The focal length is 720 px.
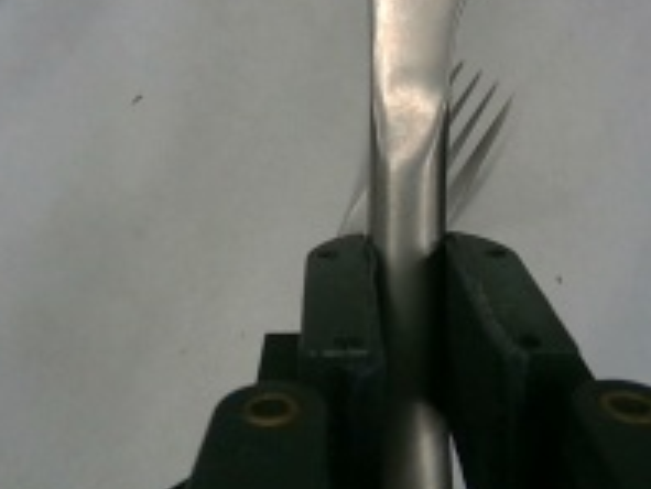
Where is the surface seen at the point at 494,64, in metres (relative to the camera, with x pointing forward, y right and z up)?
(0.213, 0.051, 0.054)

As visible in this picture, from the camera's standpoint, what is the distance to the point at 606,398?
6.1 cm

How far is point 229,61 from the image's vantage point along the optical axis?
0.20m

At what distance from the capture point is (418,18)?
0.309 ft

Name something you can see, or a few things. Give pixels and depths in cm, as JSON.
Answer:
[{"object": "knife", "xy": [424, 11], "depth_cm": 9.4}]

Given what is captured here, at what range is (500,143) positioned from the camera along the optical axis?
206 millimetres

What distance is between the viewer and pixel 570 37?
221mm

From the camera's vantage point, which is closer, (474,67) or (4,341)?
(4,341)

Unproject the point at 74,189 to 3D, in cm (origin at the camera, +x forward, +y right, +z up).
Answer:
(18.2, -6.3, 1.4)

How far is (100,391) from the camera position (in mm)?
170

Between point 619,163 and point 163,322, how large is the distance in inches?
5.49

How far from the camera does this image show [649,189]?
0.21 m

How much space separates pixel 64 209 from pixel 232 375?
59 mm

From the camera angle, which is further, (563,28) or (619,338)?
(563,28)

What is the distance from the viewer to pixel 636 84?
8.70 inches

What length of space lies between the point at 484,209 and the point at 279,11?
8.1cm

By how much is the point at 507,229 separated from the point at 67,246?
0.12m

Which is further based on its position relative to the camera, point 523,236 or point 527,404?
point 523,236
